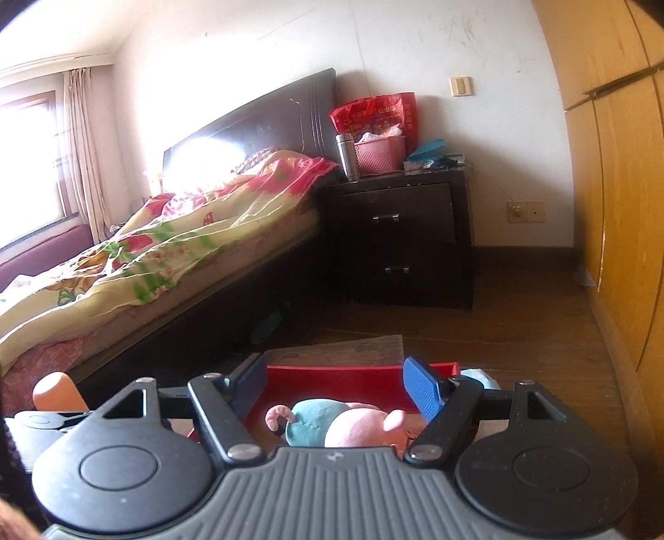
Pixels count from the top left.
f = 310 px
pixel <361, 102> depth estimate (inches) ... 45
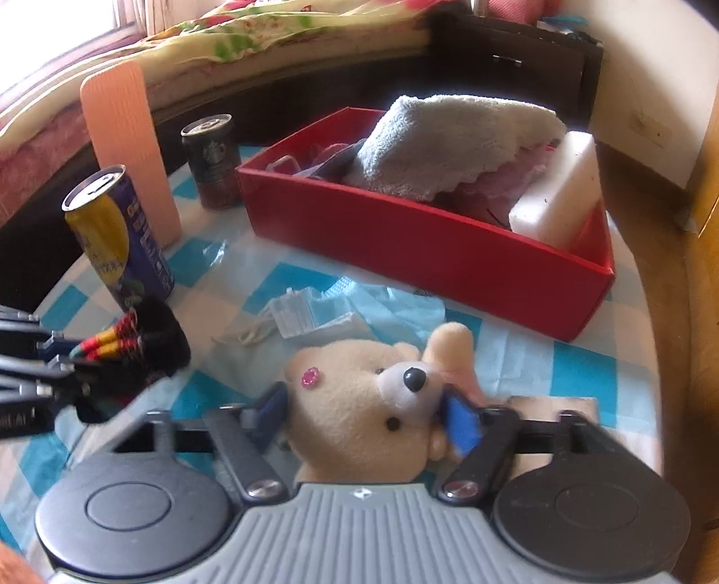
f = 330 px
pixel <308, 421> depth estimate (inches) ... 5
